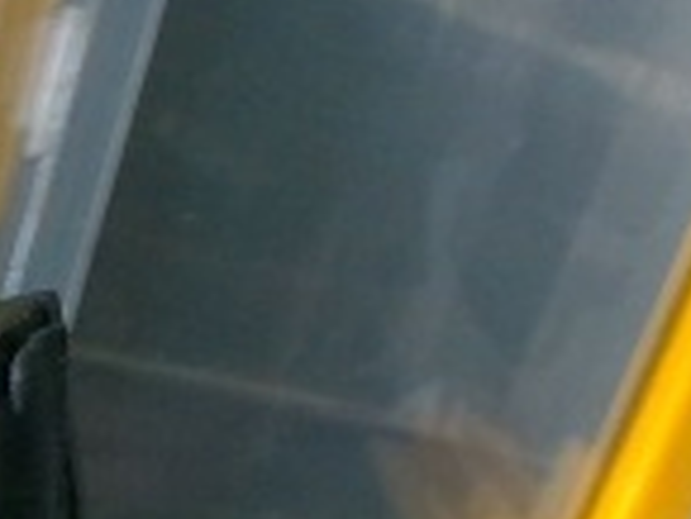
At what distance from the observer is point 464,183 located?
4.37 inches

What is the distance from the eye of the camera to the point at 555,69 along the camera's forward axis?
0.11 m

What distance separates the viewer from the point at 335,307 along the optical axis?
0.368ft

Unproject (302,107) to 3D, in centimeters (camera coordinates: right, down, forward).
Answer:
(-0.4, -1.5, 10.5)

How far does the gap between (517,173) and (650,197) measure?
0.67 inches

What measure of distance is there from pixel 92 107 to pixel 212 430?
0.04 m

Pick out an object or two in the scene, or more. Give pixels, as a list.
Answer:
- clear drawer [426,178]

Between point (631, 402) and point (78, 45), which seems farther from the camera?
point (631, 402)

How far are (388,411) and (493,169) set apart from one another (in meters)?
0.03

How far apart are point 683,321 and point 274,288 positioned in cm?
5.0

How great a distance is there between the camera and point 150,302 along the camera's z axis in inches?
4.22

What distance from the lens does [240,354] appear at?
0.366 feet

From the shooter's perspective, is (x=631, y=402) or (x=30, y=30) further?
(x=631, y=402)

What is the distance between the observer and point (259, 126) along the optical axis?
0.10 meters

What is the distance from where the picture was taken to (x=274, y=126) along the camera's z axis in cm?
10.5

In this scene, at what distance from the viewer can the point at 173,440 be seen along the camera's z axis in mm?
113

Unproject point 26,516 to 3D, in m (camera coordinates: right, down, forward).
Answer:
(-0.024, 0.020, 0.082)
